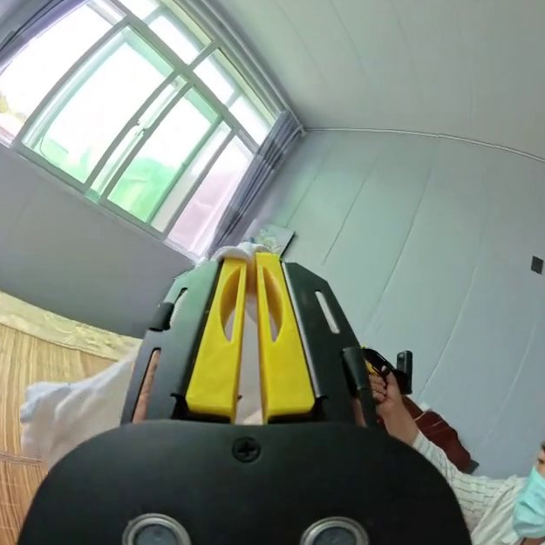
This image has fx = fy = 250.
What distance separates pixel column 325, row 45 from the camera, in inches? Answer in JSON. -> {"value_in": 67.8}
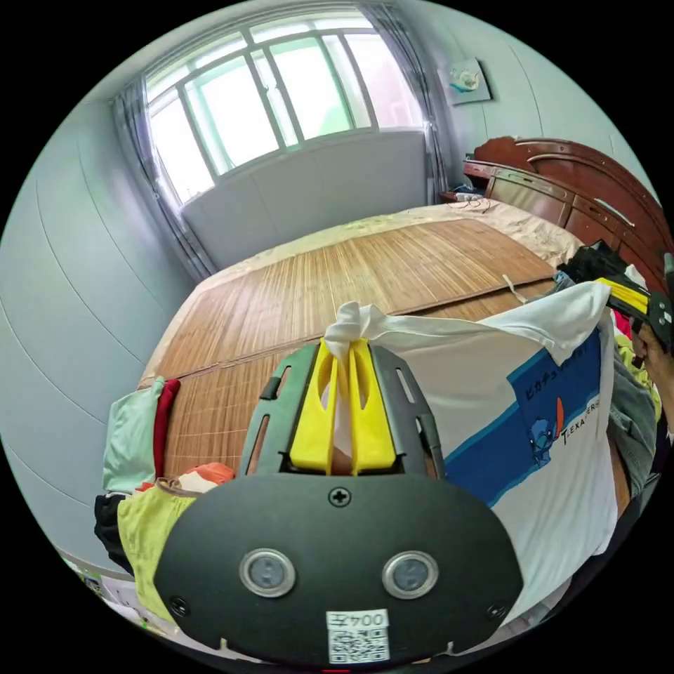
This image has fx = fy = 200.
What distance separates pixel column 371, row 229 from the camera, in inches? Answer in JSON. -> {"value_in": 42.1}
